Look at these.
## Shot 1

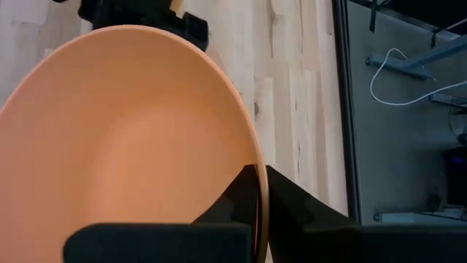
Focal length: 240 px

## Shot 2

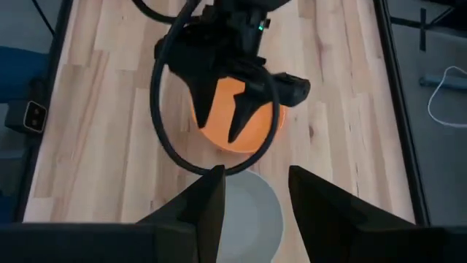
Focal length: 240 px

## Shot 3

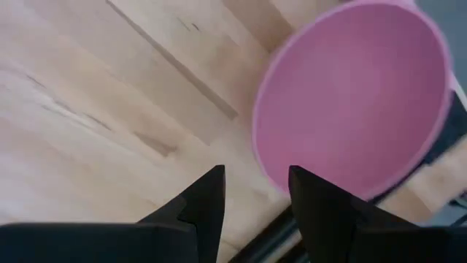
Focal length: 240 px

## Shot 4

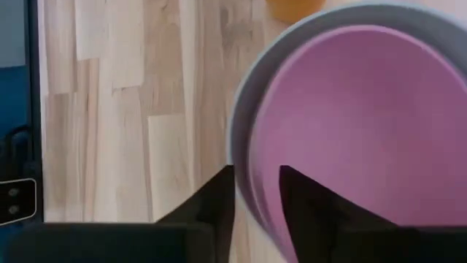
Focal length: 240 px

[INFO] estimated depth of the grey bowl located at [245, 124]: 14.5 cm
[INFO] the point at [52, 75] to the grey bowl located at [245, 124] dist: 27.2 cm
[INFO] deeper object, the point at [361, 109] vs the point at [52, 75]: the point at [52, 75]
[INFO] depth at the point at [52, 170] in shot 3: 21.9 cm
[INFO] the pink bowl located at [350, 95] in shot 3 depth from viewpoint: 20.7 cm
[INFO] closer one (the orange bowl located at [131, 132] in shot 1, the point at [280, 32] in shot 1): the orange bowl located at [131, 132] in shot 1
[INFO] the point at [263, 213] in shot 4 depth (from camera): 13.9 cm
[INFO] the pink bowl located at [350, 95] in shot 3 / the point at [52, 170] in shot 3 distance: 28.2 cm
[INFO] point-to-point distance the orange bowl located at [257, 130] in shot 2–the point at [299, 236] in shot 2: 21.4 cm
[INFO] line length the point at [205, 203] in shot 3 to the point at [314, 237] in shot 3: 4.0 cm
